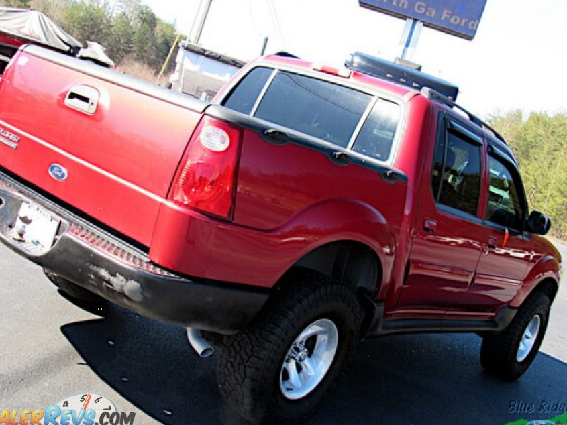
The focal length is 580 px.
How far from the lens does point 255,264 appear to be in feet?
8.66

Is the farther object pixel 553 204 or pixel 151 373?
pixel 553 204

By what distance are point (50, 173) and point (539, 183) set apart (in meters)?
40.5

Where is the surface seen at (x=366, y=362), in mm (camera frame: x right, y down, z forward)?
(663, 1205, 4673)

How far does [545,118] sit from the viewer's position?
48.3m

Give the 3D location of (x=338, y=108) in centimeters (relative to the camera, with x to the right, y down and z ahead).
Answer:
(37, -70, 388)

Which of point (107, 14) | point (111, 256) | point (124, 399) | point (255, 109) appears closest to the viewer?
point (111, 256)

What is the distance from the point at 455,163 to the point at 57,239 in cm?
258

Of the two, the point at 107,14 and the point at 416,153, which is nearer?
the point at 416,153

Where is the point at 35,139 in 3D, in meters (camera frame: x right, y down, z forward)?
(-1.30, -0.38, 3.05)

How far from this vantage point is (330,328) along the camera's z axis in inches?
124

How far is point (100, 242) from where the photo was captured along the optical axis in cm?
263

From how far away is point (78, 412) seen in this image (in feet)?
9.43

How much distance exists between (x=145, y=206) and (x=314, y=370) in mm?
1343

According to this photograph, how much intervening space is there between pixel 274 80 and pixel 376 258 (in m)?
1.62

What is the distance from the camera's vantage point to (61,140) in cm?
294

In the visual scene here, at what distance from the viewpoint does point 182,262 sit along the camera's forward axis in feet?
8.12

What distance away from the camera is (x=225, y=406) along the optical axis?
3.27 metres

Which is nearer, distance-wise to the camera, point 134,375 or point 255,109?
point 134,375

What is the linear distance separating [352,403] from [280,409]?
39.2 inches

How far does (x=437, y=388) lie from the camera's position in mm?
4556

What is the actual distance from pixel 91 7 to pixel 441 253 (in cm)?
6645

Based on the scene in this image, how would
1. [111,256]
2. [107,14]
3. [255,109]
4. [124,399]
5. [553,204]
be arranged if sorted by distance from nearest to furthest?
[111,256], [124,399], [255,109], [553,204], [107,14]
